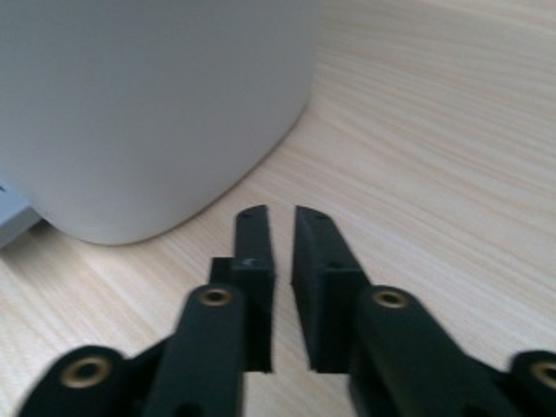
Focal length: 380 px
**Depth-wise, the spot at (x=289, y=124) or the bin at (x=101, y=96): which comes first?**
bin at (x=101, y=96)

